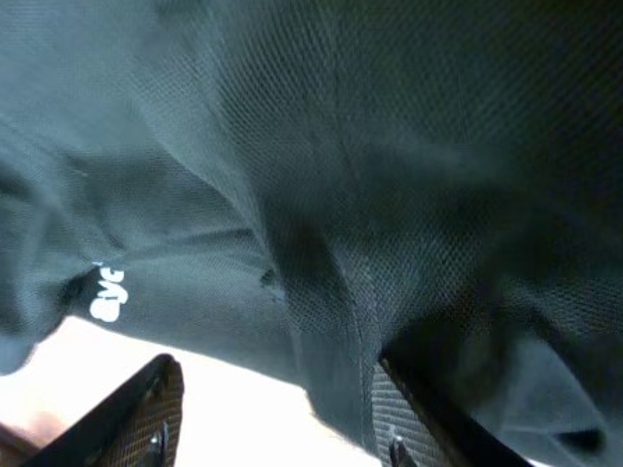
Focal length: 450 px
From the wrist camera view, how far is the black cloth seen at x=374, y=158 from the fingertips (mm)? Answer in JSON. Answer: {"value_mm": 50}
